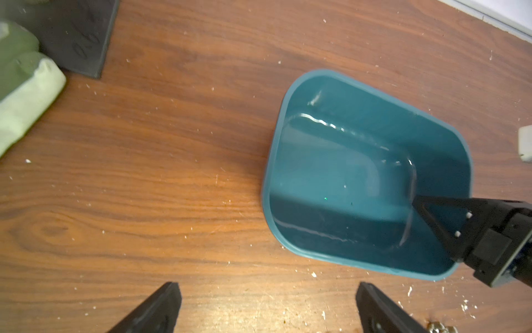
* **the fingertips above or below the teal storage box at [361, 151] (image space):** Below.
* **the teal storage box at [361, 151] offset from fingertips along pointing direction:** 18.7cm.
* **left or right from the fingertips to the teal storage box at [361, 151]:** Right.
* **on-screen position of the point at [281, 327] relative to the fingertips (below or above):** Below.
